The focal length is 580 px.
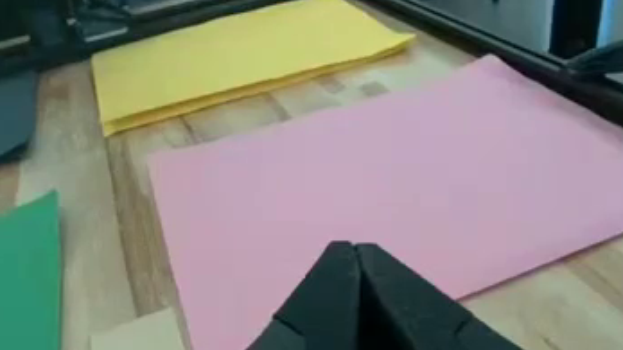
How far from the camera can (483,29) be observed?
0.543 m

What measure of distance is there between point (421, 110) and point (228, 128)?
0.491 ft

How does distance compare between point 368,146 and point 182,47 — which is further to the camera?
point 182,47

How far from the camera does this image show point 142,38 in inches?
27.28

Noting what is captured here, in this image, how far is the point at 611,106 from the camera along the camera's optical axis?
1.316 ft

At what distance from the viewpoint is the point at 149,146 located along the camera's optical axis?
452 mm

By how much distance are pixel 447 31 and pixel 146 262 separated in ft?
1.241

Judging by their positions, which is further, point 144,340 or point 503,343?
point 144,340

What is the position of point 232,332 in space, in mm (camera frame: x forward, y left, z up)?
(279, 38, -75)

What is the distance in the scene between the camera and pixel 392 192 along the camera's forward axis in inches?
14.14

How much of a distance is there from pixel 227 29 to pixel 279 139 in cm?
27.1

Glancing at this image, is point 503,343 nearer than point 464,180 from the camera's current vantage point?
Yes

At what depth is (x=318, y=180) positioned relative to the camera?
0.381 meters

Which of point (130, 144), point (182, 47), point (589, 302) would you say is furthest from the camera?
point (182, 47)

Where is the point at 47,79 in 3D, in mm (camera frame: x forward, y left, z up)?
(613, 279, 101)

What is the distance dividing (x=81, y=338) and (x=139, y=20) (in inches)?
20.24

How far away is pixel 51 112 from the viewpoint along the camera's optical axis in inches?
21.19

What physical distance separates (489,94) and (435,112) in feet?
0.156

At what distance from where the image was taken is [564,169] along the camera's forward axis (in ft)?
1.170

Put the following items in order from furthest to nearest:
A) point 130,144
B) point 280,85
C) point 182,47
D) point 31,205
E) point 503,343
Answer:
point 182,47 > point 280,85 > point 130,144 > point 31,205 > point 503,343

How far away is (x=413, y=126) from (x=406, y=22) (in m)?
0.243

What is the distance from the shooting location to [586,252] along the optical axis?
296 mm

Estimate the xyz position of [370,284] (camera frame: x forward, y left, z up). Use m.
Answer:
(0.087, -0.009, -0.016)
